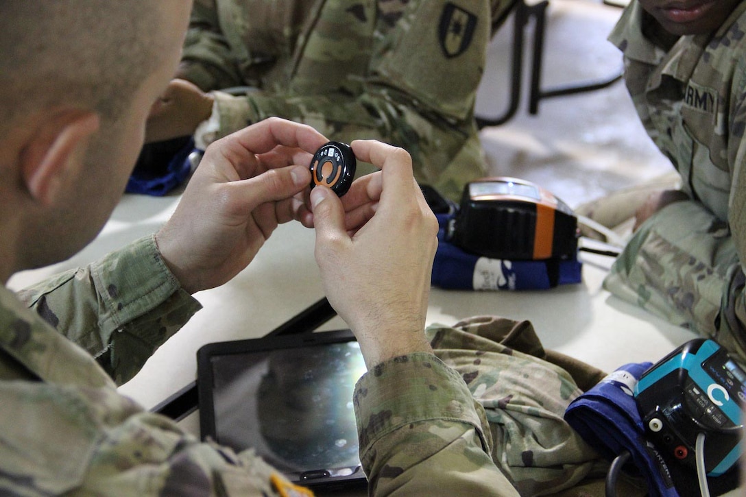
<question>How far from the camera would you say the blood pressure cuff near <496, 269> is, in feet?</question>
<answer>4.2 feet</answer>
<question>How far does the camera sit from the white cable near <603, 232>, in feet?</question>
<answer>5.0 feet</answer>
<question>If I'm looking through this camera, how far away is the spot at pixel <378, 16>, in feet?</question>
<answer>5.6 feet</answer>
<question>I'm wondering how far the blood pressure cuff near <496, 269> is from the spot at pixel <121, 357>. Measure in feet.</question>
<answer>1.4 feet</answer>
